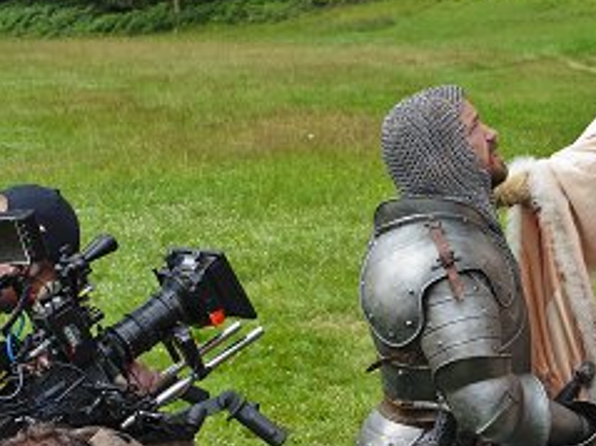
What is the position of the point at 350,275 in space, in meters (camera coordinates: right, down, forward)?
(0.37, 0.37, 13.79)

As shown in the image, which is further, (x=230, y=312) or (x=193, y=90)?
(x=193, y=90)

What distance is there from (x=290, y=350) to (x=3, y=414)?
6.87 metres

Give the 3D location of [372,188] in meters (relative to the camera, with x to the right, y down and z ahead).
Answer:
(0.67, -0.31, 17.73)

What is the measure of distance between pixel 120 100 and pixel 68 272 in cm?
2269

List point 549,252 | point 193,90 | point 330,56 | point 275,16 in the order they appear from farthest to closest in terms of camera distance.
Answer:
point 275,16
point 330,56
point 193,90
point 549,252

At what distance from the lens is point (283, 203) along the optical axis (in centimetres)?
1718

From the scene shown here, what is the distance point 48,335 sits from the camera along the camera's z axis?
4.75 m

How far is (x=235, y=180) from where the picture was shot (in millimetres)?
18567

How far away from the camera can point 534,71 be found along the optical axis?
3085 centimetres

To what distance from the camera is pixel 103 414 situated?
189 inches

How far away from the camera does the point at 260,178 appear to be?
1859cm

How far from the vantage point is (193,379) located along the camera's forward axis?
4857 millimetres

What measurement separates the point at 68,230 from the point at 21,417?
0.66 meters

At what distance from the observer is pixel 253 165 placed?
64.6ft

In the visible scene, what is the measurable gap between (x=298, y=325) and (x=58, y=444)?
8.63 meters

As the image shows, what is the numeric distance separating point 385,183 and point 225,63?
16.7m

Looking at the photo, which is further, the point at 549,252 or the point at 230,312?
the point at 549,252

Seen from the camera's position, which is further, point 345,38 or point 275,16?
point 275,16

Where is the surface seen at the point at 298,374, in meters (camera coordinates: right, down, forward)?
(0.00, 0.83, 10.81)

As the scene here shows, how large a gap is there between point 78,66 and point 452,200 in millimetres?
30845

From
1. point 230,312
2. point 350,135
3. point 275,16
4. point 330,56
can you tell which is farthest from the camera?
point 275,16

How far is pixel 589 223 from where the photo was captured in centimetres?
586
